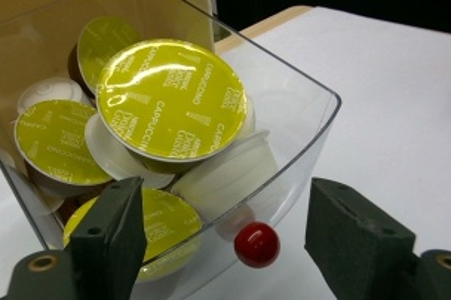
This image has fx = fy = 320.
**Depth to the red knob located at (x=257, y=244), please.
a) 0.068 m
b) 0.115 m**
b)

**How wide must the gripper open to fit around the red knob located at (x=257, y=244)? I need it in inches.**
0.6 in

